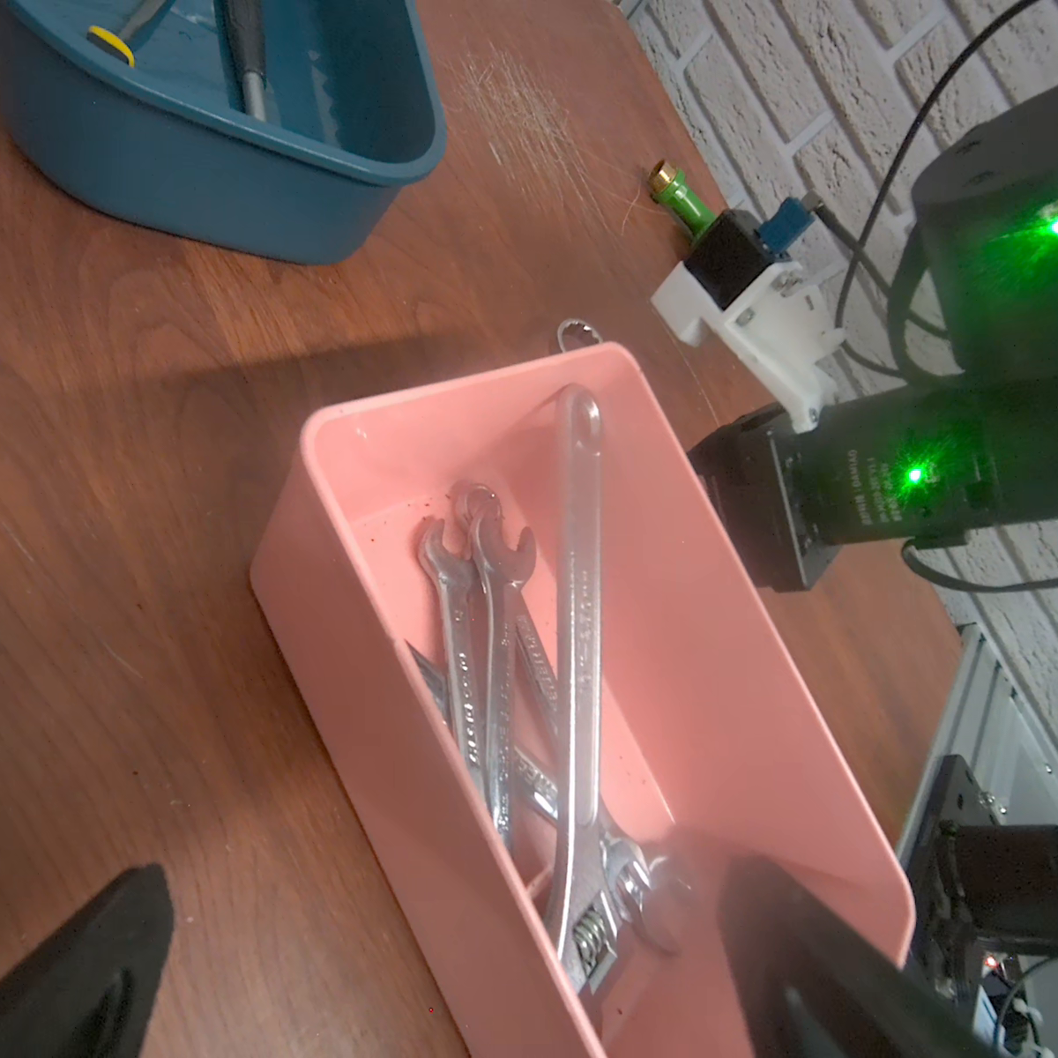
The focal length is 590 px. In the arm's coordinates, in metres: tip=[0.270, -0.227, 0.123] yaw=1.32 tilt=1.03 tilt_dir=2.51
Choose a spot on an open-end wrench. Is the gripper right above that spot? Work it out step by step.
Open-end wrench: at (450, 570)
Going straight down, the gripper lands at: (262, 855)
Error right in the picture ≈ 0.062 m
Error up in the picture ≈ 0.097 m
Picture right, in the arm's axes = (cos(yaw), sin(yaw)) = (cos(1.32), sin(1.32)) = (0.248, 0.969)
Picture up, in the arm's axes = (-sin(yaw), cos(yaw)) = (-0.969, 0.248)
Move = error right × picture right + error up × picture up = 0.062 × (0.248, 0.969) + 0.097 × (-0.969, 0.248) = (-0.079, 0.084) m
Target = tip + move = (0.270, -0.227) + (-0.079, 0.084) = (0.191, -0.143) m
Distance to move = √((-0.079)² + 0.084²) = 0.115 m
Lined up (within 0.02 m)? 0.115 ≥ 0.02, so no
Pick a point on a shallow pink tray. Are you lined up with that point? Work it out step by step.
Shallow pink tray: at (720, 758)
Going straight down, the gripper lands at: (262, 855)
Error right in the picture ≈ 0.184 m
Error up in the picture ≈ 0.033 m
Picture right, in the arm's axes = (cos(yaw), sin(yaw)) = (cos(1.32), sin(1.32)) = (0.248, 0.969)
Picture up, in the arm's axes = (-sin(yaw), cos(yaw)) = (-0.969, 0.248)
Move = error right × picture right + error up × picture up = 0.184 × (0.248, 0.969) + 0.033 × (-0.969, 0.248) = (0.014, 0.186) m
Target = tip + move = (0.270, -0.227) + (0.014, 0.186) = (0.284, -0.041) m
Distance to move = √(0.014² + 0.186²) = 0.187 m
Lined up (within 0.02 m)? 0.187 ≥ 0.02, so no
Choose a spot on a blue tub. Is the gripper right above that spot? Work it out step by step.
Blue tub: at (144, 137)
Going straight down, the gripper lands at: (262, 855)
Error right in the picture ≈ -0.078 m
Error up in the picture ≈ 0.194 m
Picture right, in the arm's axes = (cos(yaw), sin(yaw)) = (cos(1.32), sin(1.32)) = (0.248, 0.969)
Picture up, in the arm's axes = (-sin(yaw), cos(yaw)) = (-0.969, 0.248)
Move = error right × picture right + error up × picture up = -0.078 × (0.248, 0.969) + 0.194 × (-0.969, 0.248) = (-0.207, -0.027) m
Target = tip + move = (0.270, -0.227) + (-0.207, -0.027) = (0.063, -0.254) m
Distance to move = √((-0.207)² + (-0.027)²) = 0.209 m
Lined up (within 0.02 m)? 0.209 ≥ 0.02, so no
